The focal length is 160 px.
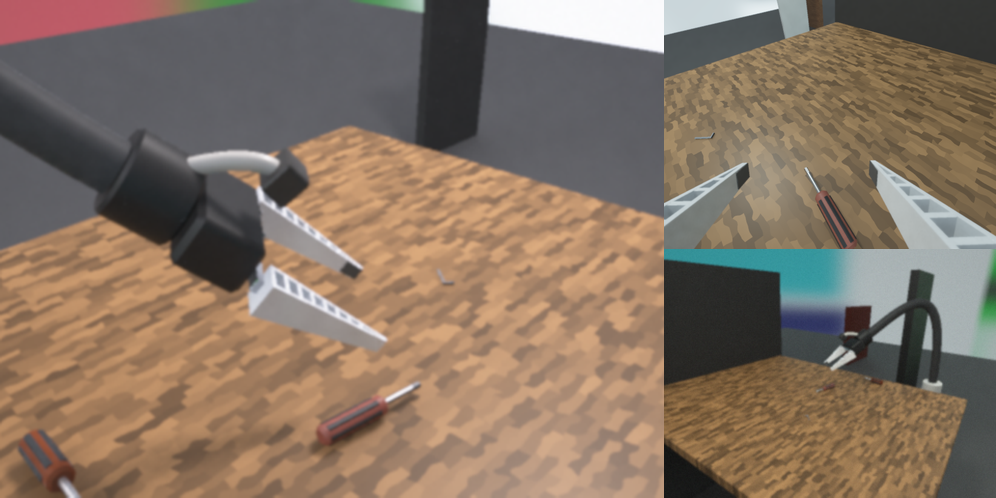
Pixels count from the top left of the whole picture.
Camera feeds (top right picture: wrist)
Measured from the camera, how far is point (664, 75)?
1.85m

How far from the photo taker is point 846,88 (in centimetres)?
39.6

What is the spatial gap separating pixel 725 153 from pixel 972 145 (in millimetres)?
427

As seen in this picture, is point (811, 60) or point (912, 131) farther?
point (811, 60)

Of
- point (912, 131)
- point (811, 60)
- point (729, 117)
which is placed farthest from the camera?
point (811, 60)

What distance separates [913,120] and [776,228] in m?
0.29

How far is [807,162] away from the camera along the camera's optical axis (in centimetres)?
25.6

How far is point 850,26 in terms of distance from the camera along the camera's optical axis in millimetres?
725

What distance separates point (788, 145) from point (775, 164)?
0.04m

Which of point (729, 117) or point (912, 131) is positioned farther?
point (729, 117)

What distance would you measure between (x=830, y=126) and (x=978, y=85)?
1.212ft

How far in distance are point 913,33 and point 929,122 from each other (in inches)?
16.04

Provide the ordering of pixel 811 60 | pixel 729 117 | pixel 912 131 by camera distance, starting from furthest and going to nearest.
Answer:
pixel 811 60 > pixel 729 117 > pixel 912 131

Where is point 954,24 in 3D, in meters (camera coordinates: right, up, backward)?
(0.357, 0.288, -0.468)

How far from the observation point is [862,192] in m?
0.22

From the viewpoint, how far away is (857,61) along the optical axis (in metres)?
0.49

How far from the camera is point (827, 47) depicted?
569 millimetres

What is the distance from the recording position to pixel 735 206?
211mm

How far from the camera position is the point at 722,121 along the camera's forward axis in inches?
12.90

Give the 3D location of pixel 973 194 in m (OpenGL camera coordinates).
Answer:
(0.195, -0.095, -0.217)

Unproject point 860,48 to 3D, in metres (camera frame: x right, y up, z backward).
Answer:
(0.107, 0.265, -0.555)

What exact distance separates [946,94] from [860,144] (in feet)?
0.83
